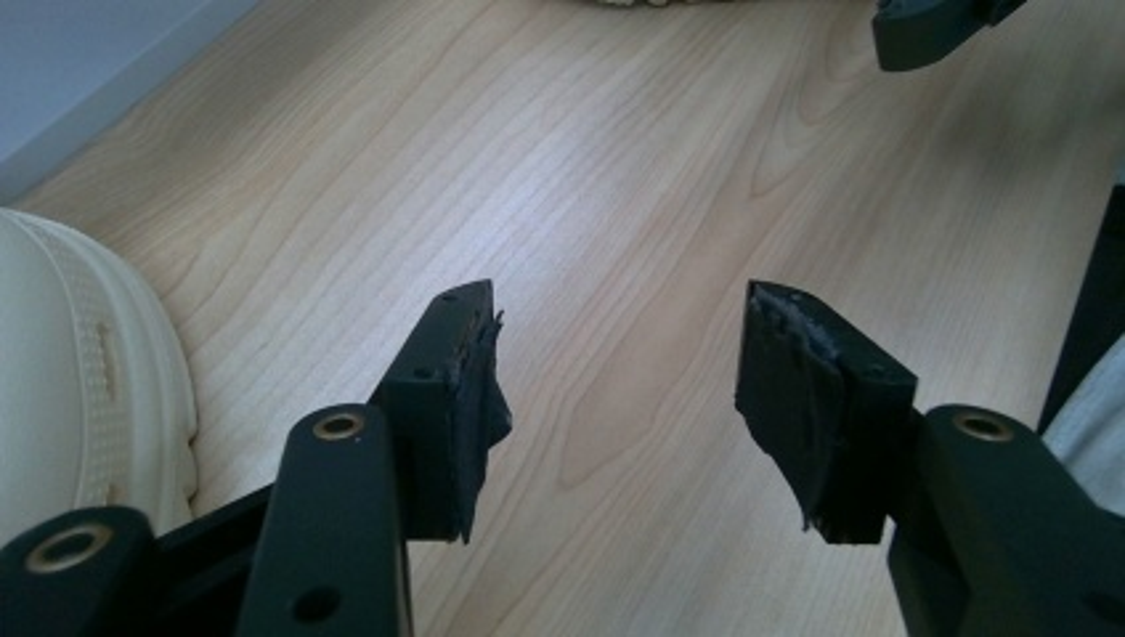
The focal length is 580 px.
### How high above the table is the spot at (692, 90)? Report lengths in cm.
0.0 cm

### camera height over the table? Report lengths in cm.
16.9 cm

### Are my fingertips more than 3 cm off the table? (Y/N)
Y

